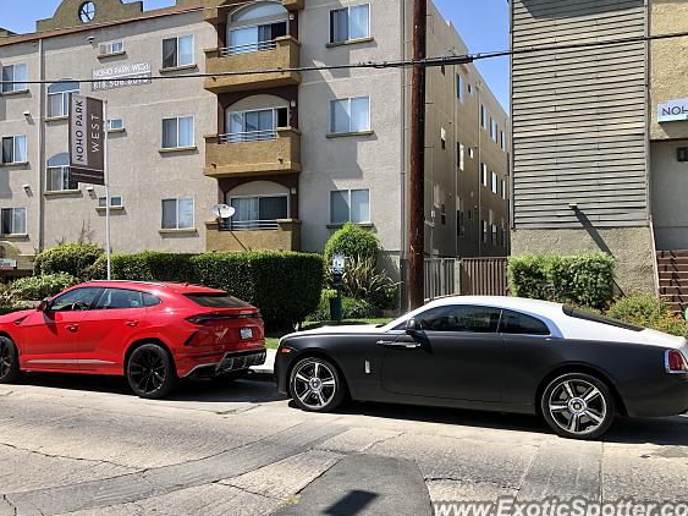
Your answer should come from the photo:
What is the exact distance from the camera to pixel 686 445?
6.72 metres

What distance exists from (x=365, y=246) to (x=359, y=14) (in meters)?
8.10

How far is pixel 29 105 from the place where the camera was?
29006mm

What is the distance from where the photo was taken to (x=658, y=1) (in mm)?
16921

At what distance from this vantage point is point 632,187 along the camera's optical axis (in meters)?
17.0

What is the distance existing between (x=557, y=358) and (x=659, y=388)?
98cm

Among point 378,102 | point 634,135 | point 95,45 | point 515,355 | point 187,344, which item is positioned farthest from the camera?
point 95,45

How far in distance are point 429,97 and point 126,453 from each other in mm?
19822

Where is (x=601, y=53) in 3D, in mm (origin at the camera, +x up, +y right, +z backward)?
(5285, 6655, -17311)

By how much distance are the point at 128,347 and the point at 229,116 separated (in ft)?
55.6

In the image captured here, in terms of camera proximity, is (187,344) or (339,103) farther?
(339,103)

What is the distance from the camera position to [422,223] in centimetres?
1221

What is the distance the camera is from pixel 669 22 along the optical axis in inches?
661

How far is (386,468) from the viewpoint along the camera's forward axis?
5806 mm

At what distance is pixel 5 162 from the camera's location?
29474mm

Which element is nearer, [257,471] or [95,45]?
[257,471]

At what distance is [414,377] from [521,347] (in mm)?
1225

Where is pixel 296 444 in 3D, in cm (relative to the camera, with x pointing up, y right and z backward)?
(-184, -47, -663)

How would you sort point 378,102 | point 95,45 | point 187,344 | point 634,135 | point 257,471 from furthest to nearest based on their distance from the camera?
1. point 95,45
2. point 378,102
3. point 634,135
4. point 187,344
5. point 257,471

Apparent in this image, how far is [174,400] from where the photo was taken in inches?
352

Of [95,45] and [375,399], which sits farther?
[95,45]

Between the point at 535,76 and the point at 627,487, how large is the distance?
14492 millimetres

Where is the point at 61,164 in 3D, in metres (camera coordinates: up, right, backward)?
(3.97, -12.00, -28.28)
